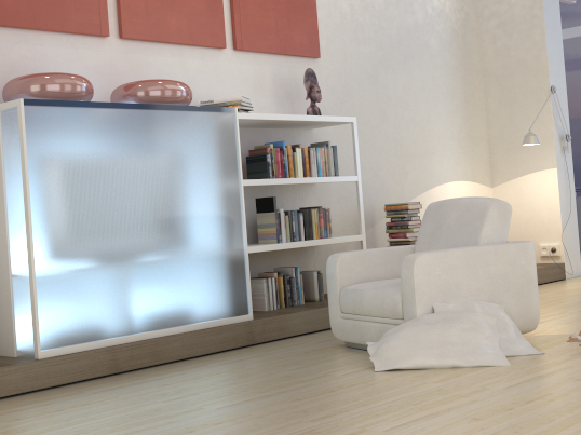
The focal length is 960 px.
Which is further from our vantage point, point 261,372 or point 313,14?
point 313,14

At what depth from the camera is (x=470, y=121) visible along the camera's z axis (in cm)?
978

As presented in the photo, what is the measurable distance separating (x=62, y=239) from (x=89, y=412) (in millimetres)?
1185

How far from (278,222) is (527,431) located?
361 cm

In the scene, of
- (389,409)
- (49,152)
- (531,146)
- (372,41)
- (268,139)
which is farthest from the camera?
(531,146)

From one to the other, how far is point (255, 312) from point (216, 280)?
79cm

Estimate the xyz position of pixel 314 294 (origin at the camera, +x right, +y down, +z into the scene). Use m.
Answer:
(0.18, 0.57, 7.21)

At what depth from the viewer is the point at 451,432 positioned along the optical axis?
3.58 metres

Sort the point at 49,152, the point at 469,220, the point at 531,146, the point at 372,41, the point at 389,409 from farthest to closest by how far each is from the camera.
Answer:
the point at 531,146 > the point at 372,41 > the point at 469,220 > the point at 49,152 > the point at 389,409

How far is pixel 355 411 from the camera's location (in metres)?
4.02

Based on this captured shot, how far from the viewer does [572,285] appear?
29.3 ft

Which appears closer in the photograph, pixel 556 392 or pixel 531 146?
pixel 556 392

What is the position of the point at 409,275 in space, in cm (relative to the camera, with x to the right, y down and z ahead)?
(64, 31, 525)

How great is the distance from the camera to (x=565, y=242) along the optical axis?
9.60 m

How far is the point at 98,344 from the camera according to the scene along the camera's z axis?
17.4 feet

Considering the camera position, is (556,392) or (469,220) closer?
(556,392)

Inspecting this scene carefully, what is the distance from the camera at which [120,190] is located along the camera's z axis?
18.0 ft

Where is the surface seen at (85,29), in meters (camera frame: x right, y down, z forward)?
(-1.34, -1.23, 6.15)

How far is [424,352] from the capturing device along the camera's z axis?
497 centimetres

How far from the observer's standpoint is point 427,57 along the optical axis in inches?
364

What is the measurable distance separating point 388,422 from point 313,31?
15.6 ft

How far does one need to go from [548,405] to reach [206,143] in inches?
113

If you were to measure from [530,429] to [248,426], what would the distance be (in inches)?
42.2
